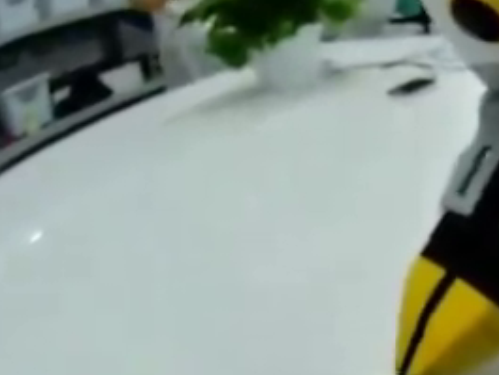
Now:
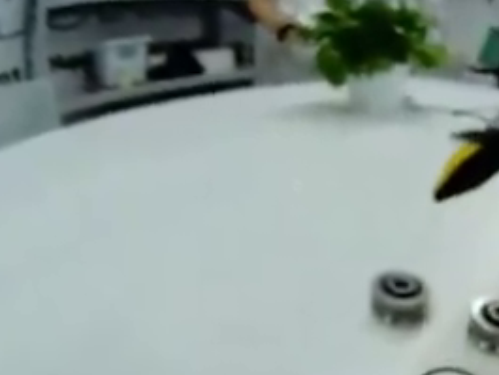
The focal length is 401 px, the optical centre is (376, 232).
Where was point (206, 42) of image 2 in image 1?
[109, 62]
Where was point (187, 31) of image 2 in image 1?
[87, 56]
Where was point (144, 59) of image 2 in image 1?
[47, 98]
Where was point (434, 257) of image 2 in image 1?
hidden
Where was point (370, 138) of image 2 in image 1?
[288, 120]
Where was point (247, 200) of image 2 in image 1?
[125, 263]
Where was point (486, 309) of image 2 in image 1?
out of view
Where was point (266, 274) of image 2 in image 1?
out of view
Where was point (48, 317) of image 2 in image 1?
out of view
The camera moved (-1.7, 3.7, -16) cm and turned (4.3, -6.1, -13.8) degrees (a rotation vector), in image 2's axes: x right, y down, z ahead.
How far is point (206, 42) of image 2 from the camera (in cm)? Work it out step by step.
Match in image 1: (109, 62)
Lens distortion: too large to triangulate
Depth ≈ 248.4 cm
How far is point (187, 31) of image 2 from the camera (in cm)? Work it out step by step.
Match in image 1: (87, 56)
Lens distortion: too large to triangulate
Depth ≈ 233.2 cm
